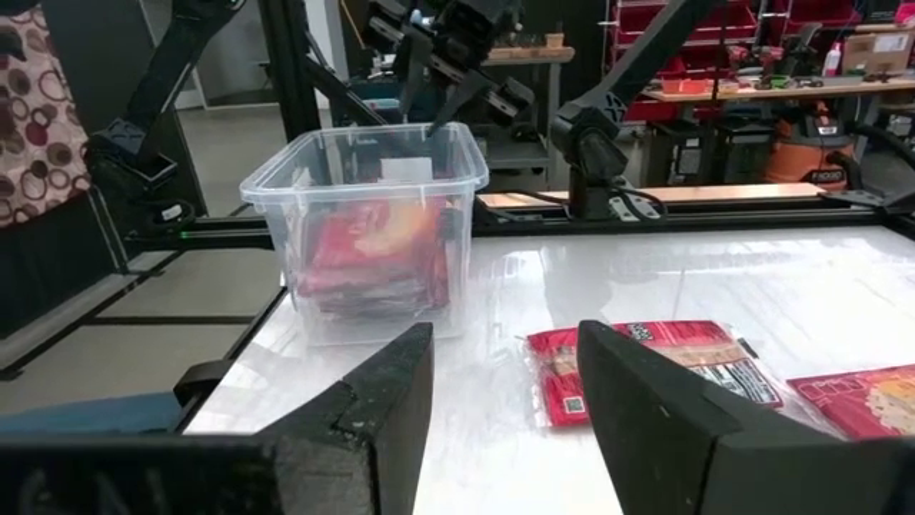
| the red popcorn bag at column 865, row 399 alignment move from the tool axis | 25.7 cm right / 13.7 cm down. |
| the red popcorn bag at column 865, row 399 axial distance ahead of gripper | 15.4 cm. |
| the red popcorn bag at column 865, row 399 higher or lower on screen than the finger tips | Lower. |
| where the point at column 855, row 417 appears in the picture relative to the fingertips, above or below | Below. |
